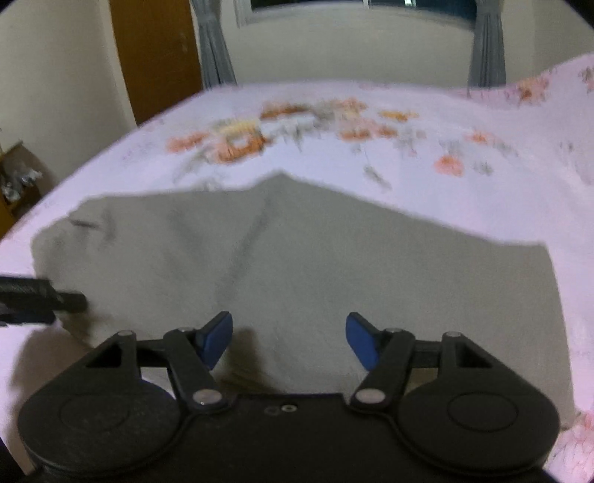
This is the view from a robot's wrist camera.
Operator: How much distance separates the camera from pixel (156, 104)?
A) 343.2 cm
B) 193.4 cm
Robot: B
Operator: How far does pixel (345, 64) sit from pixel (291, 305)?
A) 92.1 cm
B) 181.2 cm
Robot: B
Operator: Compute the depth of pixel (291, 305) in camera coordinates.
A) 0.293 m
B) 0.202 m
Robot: B
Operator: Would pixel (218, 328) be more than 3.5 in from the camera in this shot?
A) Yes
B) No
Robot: A
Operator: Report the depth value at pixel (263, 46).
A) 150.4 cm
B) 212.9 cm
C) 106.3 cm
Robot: A
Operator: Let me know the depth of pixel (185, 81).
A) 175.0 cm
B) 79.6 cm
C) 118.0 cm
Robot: A
